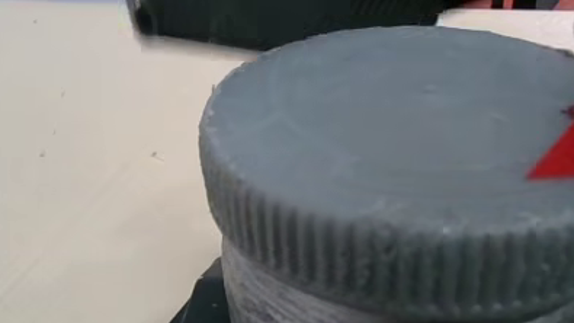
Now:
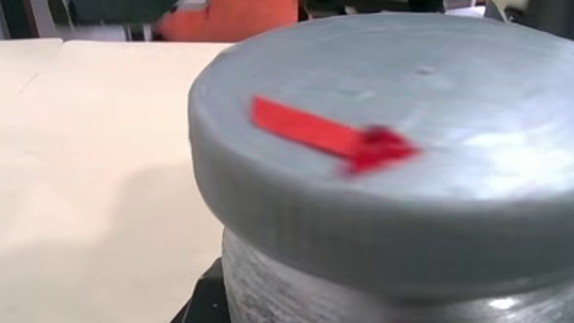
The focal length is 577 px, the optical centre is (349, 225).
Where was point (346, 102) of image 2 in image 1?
moved
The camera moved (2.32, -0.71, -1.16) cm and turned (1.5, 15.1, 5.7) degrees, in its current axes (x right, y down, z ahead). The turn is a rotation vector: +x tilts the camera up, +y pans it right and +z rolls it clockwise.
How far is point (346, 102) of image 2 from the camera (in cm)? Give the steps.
In image 1: it moved, so can't triangulate
Depth by eye ≈ 5.8 cm
